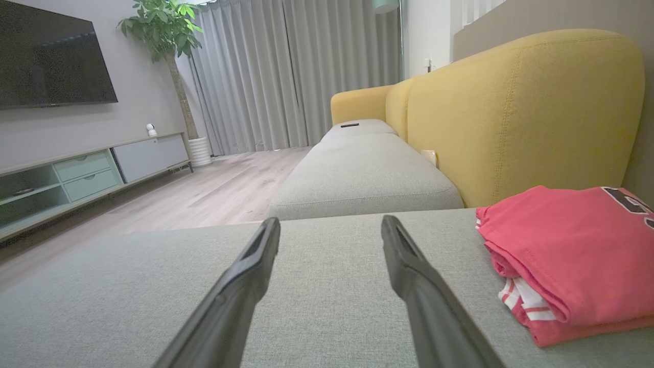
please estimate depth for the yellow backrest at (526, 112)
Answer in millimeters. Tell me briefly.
Close to 498 millimetres.
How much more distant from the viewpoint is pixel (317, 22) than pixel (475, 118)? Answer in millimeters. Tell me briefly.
My estimate is 2676 millimetres.
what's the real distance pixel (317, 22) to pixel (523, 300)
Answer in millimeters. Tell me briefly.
Roughly 3966 millimetres.
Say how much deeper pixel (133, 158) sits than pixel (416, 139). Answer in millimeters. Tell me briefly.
895 millimetres farther.
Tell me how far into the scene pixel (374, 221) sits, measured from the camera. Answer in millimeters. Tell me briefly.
I'd say 448 millimetres.
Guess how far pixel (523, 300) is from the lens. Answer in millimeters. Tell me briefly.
Roughly 219 millimetres from the viewpoint.
